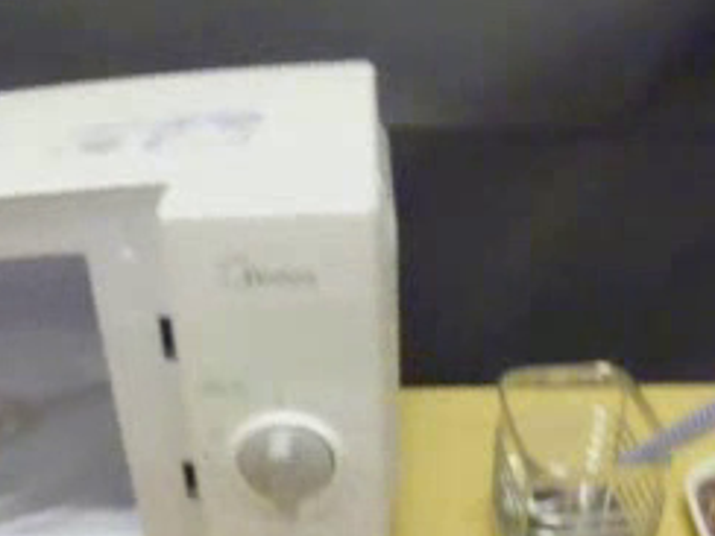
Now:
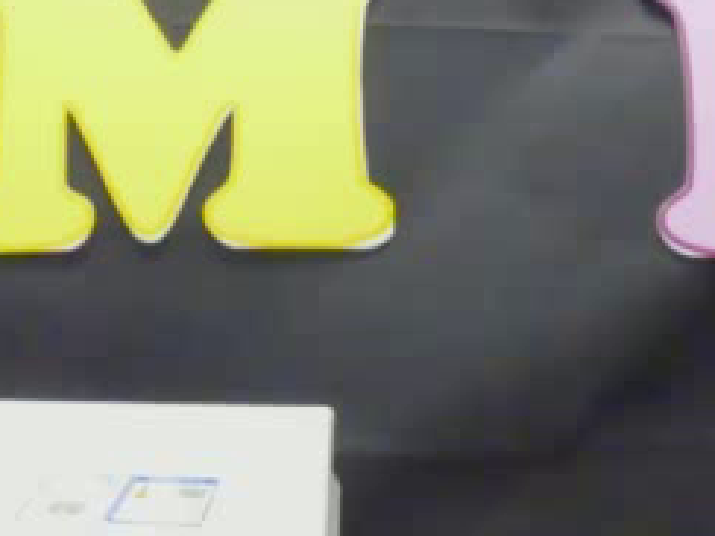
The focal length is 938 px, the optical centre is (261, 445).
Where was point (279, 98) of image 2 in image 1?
out of view
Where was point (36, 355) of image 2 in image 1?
[60, 59]
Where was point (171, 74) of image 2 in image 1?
out of view
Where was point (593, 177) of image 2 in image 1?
out of view
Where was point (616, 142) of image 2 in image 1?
out of view
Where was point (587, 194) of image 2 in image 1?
out of view
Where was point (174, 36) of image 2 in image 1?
out of view
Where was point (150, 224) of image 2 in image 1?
out of view
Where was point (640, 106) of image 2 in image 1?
out of view
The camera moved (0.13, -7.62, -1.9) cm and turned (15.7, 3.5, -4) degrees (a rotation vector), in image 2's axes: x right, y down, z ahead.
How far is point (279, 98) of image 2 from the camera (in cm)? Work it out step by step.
Match in image 1: out of view, so can't triangulate
Estimated depth ≈ 71.7 cm
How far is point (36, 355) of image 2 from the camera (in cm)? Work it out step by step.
Match in image 1: (60, 59)
Lens distortion: too large to triangulate
Estimated depth ≈ 75.2 cm
